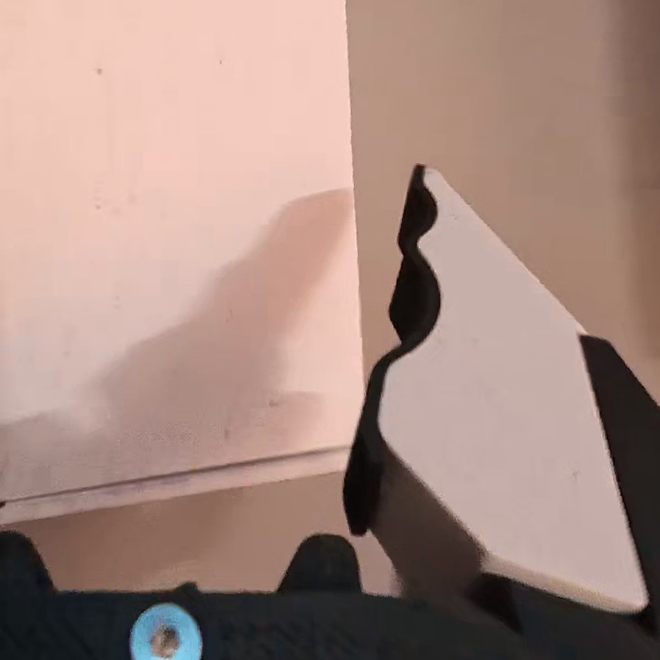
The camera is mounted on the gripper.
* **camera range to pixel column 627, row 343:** 30.5 cm.
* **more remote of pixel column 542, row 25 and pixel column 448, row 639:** Pixel column 542, row 25.
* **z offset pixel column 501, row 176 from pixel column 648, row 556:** 18.5 cm.
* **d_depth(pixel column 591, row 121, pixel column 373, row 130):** 4.0 cm.
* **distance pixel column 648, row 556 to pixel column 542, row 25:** 23.1 cm.
